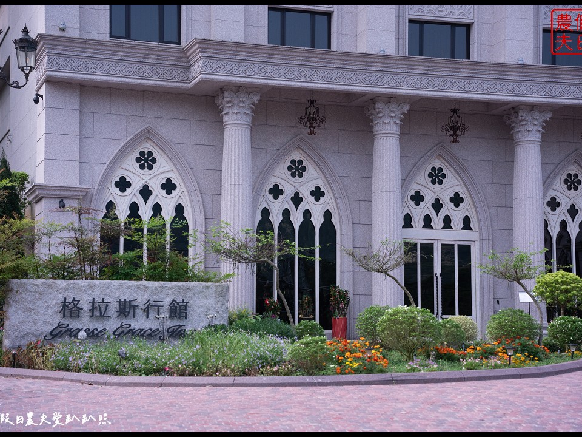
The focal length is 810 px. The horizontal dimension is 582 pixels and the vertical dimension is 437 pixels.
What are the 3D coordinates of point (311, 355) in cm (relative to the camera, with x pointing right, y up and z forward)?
(35, -232, 1361)

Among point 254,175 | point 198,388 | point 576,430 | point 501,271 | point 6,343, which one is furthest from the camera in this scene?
point 254,175

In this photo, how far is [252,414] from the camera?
9.80 m

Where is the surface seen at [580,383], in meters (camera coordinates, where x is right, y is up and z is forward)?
(4.74, -2.71, 13.18)

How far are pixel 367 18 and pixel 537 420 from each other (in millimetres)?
15936

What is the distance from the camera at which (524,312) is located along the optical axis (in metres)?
20.9

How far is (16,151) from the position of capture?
25662 millimetres

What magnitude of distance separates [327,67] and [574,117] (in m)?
8.96

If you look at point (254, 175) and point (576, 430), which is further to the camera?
point (254, 175)

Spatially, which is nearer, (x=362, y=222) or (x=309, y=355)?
(x=309, y=355)

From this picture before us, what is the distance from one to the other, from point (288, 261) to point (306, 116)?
424cm

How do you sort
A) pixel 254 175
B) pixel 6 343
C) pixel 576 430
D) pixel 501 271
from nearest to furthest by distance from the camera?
1. pixel 576 430
2. pixel 6 343
3. pixel 501 271
4. pixel 254 175

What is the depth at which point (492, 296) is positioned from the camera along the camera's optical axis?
2462 centimetres

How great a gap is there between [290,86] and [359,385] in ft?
35.8

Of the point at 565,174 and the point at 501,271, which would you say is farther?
the point at 565,174

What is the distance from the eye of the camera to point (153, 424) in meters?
9.04

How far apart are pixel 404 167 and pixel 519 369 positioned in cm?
1118

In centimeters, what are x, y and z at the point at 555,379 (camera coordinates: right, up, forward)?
(455, -276, 1384)

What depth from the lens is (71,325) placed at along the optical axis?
15.6 meters

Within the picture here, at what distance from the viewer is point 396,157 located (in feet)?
75.1

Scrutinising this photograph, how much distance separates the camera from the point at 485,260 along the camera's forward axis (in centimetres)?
2471

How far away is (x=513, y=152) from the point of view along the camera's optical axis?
25380mm

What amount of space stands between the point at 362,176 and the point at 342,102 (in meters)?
2.28
